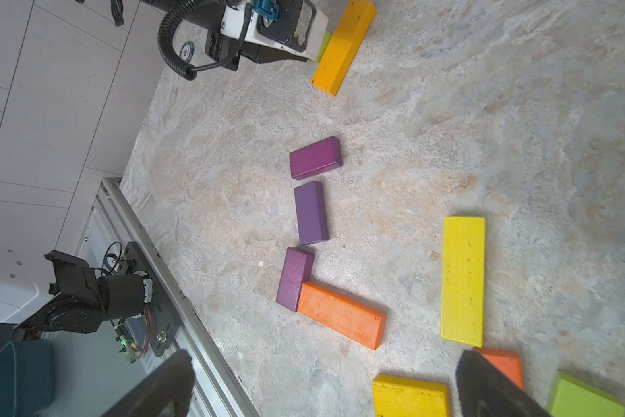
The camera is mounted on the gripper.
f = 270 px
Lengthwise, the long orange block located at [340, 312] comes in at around 9.2 cm.
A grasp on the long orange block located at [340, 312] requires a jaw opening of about 3.3 cm.
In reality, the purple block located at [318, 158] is 3.2 cm wide.
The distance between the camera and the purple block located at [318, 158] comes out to 29.9 cm.
